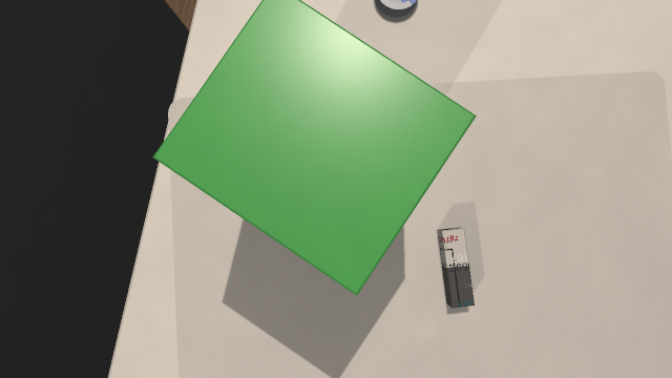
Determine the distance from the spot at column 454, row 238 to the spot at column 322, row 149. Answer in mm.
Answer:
196
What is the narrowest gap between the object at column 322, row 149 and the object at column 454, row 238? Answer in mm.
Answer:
44
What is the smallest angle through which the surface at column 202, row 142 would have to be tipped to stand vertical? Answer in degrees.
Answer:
90
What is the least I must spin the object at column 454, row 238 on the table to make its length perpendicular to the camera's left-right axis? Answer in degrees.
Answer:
4
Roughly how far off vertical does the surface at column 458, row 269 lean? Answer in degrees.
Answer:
90
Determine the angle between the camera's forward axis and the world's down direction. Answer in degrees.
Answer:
3
